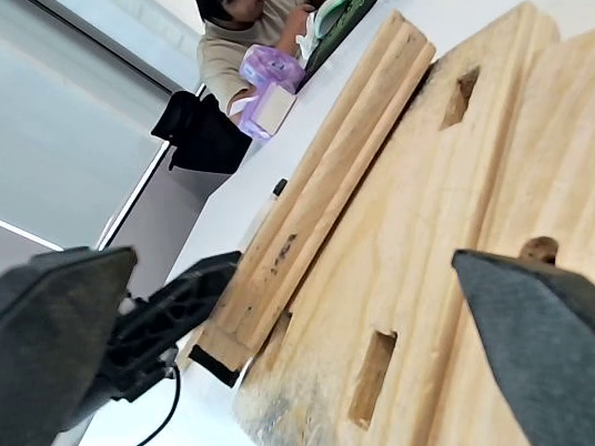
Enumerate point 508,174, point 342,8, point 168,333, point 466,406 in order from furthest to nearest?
point 342,8 → point 168,333 → point 508,174 → point 466,406

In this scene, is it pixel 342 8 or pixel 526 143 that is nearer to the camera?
pixel 526 143

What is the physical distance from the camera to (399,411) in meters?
0.112

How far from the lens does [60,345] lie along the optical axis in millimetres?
61

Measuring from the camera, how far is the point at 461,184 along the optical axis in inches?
5.69

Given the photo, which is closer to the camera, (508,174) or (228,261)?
(508,174)

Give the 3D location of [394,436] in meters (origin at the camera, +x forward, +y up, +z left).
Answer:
(0.108, -0.071, -0.032)

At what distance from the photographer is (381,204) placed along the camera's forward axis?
0.184 metres

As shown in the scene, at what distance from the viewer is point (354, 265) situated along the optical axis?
0.175m

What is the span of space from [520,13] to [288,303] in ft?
0.625

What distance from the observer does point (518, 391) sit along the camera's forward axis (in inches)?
2.63

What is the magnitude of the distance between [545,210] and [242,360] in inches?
6.67

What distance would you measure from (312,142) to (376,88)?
49 mm

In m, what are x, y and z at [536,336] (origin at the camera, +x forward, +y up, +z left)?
(0.063, -0.021, -0.045)

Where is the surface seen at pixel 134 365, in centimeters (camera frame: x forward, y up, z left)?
(18.7, -8.3, 9.5)

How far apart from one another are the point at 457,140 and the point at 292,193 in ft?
0.314

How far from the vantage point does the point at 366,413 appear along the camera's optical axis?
5.02 inches

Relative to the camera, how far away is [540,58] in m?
0.155

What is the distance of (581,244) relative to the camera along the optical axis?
101 mm

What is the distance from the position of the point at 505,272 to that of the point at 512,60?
0.131m

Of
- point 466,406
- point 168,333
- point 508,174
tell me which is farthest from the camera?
point 168,333

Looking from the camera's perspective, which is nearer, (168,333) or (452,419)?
(452,419)

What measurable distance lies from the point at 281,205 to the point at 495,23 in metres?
0.147
